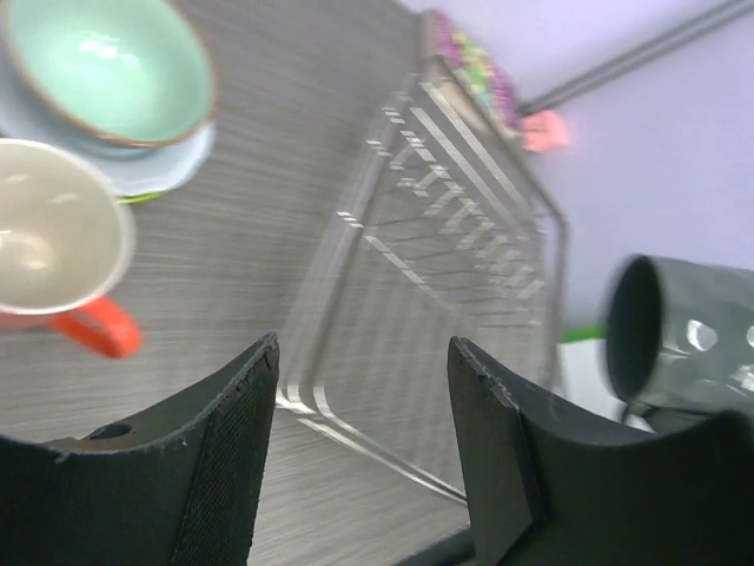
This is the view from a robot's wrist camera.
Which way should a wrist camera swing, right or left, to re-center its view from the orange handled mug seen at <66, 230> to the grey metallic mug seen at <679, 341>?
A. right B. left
A.
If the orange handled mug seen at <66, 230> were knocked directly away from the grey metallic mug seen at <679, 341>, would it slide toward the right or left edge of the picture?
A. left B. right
A.
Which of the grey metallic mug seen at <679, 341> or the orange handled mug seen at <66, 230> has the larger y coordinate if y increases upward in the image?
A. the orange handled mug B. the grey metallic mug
A.
